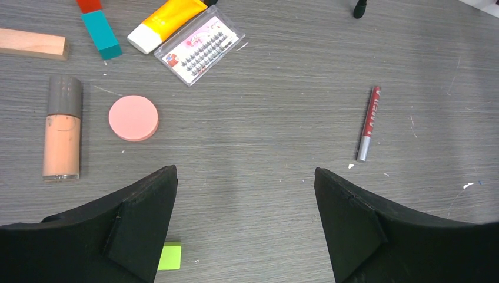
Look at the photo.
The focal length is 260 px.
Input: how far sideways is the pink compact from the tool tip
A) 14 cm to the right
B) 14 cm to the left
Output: B
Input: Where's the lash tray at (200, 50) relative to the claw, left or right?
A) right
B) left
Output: B
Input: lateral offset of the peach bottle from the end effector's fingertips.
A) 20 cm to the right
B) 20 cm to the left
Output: B
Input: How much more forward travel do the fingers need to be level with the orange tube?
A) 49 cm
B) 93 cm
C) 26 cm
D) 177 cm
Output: C
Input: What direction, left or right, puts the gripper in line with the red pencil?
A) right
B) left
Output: A
